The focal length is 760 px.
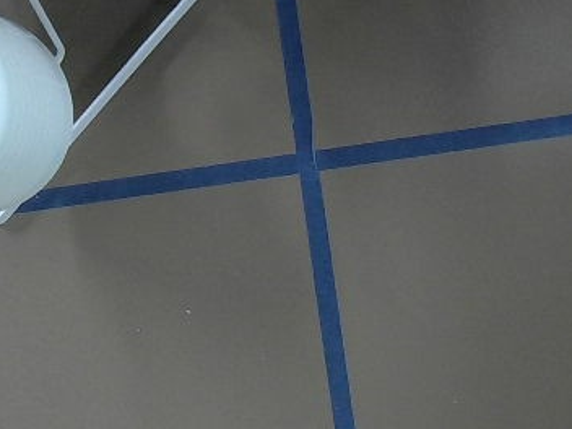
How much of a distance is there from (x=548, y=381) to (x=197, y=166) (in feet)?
0.654

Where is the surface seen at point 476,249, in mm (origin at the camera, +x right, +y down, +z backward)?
(92, 17, -372)

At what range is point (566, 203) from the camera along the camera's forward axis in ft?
1.233

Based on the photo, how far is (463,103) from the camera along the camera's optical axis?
375mm

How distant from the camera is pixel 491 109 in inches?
14.77

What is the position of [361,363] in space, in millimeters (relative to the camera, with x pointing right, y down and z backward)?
(37, 72, -367)

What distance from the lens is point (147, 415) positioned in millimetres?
359

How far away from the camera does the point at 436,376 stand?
0.369m

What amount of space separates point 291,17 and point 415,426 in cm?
20.7

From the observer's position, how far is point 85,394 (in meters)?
0.357

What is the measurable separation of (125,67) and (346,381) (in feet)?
0.606

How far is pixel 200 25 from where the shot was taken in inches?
14.48

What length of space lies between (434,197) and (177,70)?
0.452ft

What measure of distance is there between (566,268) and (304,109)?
14.8cm

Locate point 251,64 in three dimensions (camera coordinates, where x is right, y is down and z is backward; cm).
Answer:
(-1.7, -7.2, -36.9)

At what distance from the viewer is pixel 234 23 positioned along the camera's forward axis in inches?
14.53

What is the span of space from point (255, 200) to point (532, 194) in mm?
133

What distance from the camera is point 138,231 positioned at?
14.26 inches
